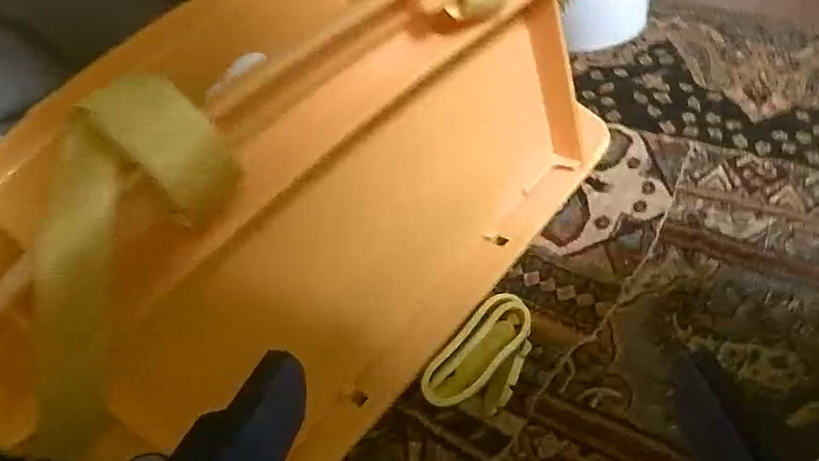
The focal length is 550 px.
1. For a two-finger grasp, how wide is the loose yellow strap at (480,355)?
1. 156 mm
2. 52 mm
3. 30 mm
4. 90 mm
3. 30 mm
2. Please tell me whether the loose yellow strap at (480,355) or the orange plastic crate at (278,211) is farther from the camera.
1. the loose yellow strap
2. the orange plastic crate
1. the loose yellow strap
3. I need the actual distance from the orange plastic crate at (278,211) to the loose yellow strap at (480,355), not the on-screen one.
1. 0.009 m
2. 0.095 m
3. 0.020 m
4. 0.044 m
2. 0.095 m
